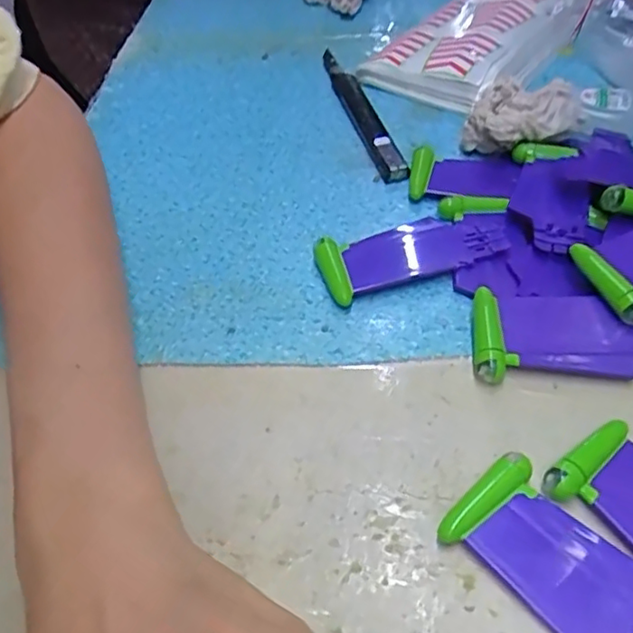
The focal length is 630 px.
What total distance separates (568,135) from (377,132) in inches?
4.26

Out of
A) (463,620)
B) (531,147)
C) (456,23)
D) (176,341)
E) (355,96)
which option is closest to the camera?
(463,620)

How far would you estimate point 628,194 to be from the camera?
300 mm

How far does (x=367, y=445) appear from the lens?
0.832ft

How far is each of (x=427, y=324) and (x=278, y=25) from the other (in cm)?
31.9

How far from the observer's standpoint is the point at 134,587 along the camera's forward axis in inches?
7.06

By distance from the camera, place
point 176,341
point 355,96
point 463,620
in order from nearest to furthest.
point 463,620 → point 176,341 → point 355,96

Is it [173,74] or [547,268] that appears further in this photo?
[173,74]

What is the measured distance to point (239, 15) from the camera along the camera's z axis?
1.666 feet

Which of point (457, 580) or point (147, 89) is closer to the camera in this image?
point (457, 580)

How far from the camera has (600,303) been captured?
0.274m

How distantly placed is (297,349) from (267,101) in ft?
0.705

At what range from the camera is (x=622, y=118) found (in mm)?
369

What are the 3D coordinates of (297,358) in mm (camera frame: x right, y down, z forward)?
(-9, 19, 282)

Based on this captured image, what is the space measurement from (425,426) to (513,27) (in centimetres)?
34.6

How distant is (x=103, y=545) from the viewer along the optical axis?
190mm

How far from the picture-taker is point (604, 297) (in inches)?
10.74

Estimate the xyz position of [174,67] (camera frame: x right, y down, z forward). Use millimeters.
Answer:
(-103, -182, 459)

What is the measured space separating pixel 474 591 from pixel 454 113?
0.289 meters

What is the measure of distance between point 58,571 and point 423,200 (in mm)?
250

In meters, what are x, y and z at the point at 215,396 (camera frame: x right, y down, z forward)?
(-0.043, 0.034, 0.271)

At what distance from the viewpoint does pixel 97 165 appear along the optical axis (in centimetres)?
30.2

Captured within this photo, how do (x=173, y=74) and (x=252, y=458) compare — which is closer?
(x=252, y=458)
